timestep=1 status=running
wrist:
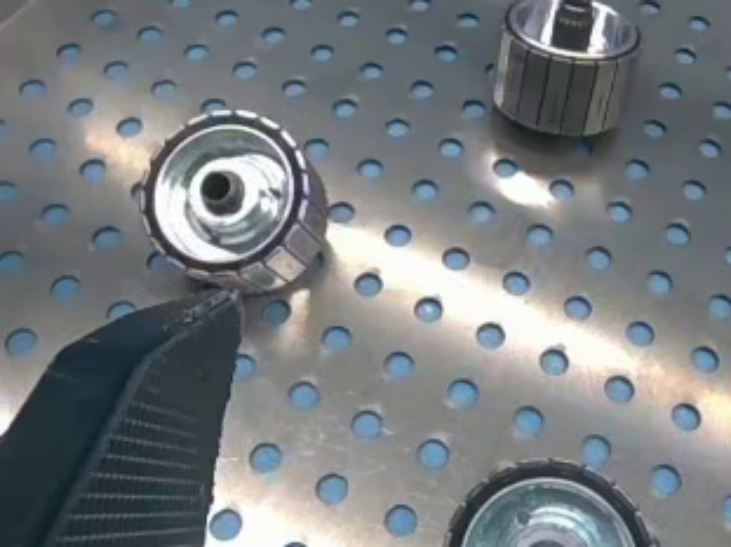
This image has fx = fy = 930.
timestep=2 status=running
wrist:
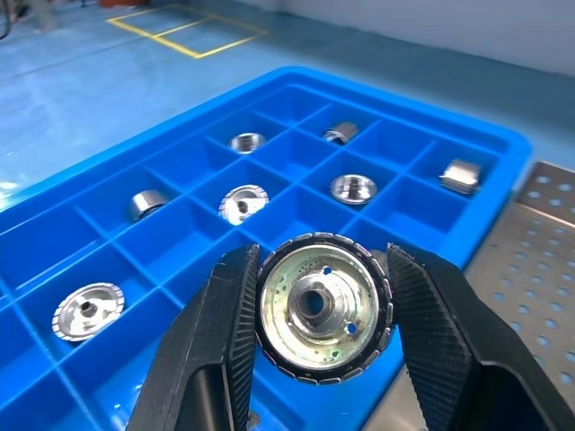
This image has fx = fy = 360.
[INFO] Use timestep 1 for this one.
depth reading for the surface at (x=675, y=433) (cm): 21.4
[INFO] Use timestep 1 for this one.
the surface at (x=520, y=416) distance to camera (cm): 21.7
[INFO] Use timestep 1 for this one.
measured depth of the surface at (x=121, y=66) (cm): 27.4
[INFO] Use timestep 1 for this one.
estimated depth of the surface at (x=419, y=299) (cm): 23.2
